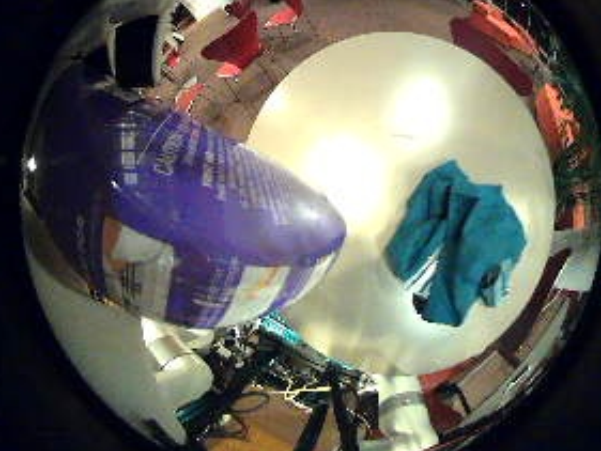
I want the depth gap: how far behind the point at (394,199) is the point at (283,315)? 3.2 inches.
